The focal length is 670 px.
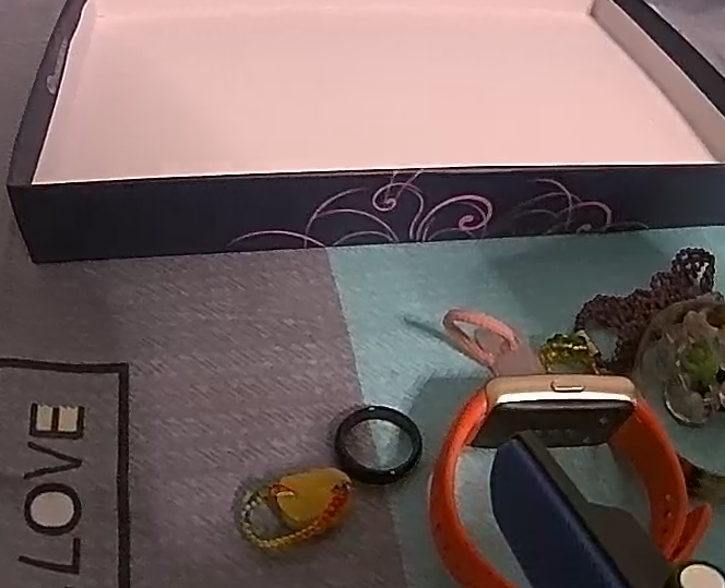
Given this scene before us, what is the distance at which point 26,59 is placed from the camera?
28.0 centimetres

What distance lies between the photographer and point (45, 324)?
181mm

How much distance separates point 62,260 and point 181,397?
0.07 m

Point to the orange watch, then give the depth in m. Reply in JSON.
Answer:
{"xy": [558, 390], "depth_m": 0.161}

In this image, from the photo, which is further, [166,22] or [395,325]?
[166,22]

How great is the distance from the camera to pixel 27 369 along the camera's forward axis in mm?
169

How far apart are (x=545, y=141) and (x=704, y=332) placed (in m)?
0.11

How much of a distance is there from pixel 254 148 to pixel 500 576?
0.17m

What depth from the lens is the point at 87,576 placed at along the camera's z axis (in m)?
0.14

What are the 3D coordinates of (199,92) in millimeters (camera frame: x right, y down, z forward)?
(-67, -85, 268)

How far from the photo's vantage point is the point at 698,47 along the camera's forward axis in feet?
1.19

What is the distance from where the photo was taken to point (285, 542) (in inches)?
5.70

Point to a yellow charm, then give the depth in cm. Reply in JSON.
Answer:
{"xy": [299, 503], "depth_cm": 14.8}

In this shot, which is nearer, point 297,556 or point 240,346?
point 297,556

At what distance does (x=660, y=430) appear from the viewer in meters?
0.16

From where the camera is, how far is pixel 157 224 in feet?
0.64

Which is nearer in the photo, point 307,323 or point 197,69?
point 307,323

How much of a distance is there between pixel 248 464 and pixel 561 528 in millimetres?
92

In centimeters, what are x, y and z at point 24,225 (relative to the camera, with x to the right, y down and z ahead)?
(-10.1, -2.0, 18.4)
